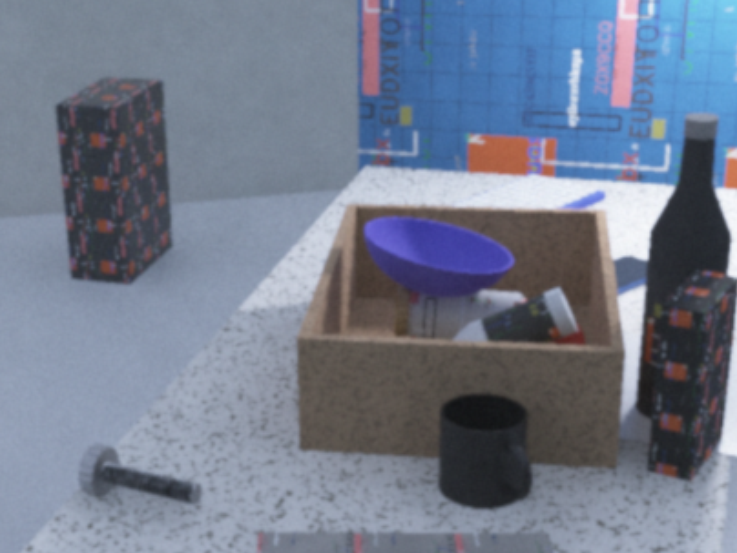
The scene depth at the box @ column 692, row 373 is 129 centimetres.
The bowl @ column 436, row 250 lies at a distance from pixel column 508, row 323 of about 21 centimetres.
Out of the mug @ column 484, row 455 and the bowl @ column 436, row 250, closest to the camera is the mug.
In the real scene, pixel column 555, row 314 and the bolt @ column 110, row 475 are separated by 47 centimetres, point to point.
distance from the mug @ column 484, row 455 to the box @ column 692, row 373 is roughly 20 centimetres
Depth-wise, of pixel column 508, row 323 and pixel column 114, row 424, the nearer is pixel column 508, row 323.
Between pixel column 482, row 541 and pixel column 166, row 479, the distance is 28 centimetres.
